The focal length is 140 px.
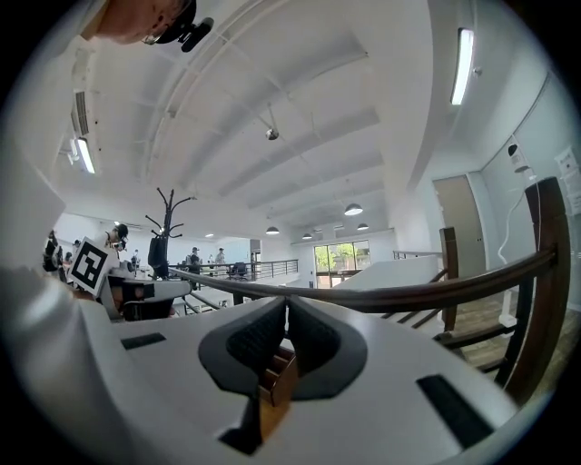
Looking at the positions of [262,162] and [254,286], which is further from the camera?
[262,162]

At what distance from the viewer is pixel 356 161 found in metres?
3.522

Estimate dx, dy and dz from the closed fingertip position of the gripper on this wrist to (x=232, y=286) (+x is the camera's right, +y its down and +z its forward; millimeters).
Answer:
(-358, 302, 687)

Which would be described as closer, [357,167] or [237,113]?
[237,113]

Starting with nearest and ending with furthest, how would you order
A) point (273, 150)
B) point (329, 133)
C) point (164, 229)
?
point (164, 229), point (329, 133), point (273, 150)

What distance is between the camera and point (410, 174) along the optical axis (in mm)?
1688

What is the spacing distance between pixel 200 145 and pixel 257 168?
67.70 inches

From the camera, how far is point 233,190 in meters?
4.661

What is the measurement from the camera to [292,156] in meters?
3.357

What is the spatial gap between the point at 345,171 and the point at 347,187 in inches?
36.83

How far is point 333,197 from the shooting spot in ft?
17.550

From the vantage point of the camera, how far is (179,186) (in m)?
4.008

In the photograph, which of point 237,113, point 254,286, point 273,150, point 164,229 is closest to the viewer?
point 254,286

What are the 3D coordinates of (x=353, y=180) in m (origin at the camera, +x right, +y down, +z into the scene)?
(2.134, -1.701, 4.280)

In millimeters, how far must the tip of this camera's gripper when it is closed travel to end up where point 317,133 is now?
3430

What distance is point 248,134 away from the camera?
8.750ft

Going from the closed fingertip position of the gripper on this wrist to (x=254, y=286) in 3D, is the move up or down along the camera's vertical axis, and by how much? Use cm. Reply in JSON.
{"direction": "down", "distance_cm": 25.4}

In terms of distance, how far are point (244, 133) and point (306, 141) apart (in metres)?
1.457

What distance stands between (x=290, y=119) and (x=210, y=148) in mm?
2057

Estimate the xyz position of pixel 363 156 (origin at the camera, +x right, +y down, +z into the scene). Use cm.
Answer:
(203.6, -206.1, 331.1)

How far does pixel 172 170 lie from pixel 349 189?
237.11 inches

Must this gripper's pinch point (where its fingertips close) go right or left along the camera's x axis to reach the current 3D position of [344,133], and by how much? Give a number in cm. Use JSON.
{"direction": "right", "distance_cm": 122.1}

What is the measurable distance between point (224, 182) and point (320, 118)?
3578 millimetres

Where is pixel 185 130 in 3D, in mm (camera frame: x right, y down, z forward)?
(-2255, -2146, 2118)

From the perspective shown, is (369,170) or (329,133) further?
(369,170)

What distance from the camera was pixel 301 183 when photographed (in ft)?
15.401

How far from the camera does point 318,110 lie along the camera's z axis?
2.165m
